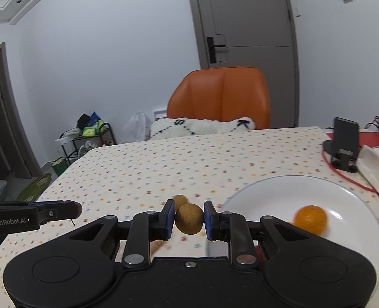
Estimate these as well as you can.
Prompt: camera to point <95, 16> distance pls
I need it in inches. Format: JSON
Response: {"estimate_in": 53.3}

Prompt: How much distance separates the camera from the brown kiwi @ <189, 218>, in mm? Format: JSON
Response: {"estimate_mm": 121}

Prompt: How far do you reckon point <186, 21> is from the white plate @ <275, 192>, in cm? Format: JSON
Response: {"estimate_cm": 164.1}

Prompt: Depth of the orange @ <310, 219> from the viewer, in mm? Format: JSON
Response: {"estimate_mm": 167}

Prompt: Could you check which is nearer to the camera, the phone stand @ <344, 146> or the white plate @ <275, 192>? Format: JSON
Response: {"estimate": "white plate"}

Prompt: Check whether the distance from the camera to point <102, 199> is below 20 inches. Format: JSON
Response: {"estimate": true}

